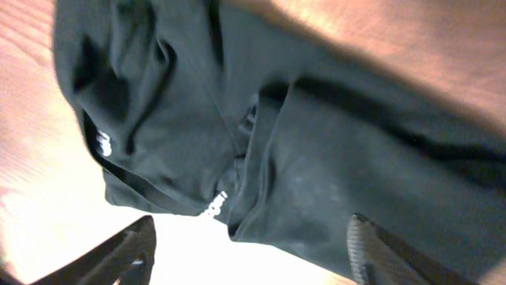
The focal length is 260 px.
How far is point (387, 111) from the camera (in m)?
0.178
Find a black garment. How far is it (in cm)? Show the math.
Pixel: (236, 112)
Edge pixels: (246, 241), (308, 41)
Apparent size = sqrt((308 - 246)**2 + (241 - 41)**2) = 209 px
Actual size ~ 15.9 cm
Depth = focal length * actual size / apparent size = 260 * 15.9 / 209 = 19.8 cm
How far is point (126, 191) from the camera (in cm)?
23.8
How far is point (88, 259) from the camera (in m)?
0.062
